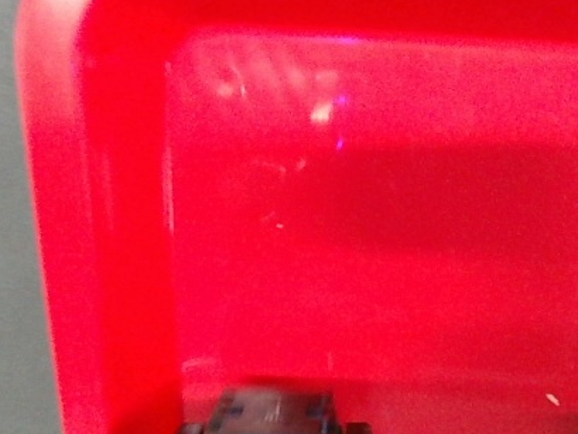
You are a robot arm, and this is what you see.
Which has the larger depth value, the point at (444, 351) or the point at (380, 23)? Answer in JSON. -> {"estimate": "point at (444, 351)"}
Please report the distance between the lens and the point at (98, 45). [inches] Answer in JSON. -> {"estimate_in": 5}
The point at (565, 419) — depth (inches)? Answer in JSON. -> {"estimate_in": 6}
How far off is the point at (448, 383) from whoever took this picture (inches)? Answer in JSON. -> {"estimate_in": 6}
